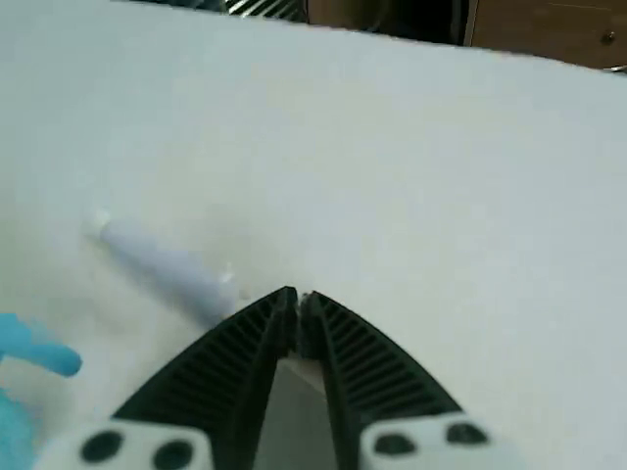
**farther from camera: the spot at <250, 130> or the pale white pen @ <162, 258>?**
spot at <250, 130>

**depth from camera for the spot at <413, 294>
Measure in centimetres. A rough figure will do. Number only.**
17

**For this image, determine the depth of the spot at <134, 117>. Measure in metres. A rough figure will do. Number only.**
0.26

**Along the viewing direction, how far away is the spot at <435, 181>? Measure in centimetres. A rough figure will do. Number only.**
21

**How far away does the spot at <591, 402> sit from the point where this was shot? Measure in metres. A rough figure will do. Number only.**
0.14

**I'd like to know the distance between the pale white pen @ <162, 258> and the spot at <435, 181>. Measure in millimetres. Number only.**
128

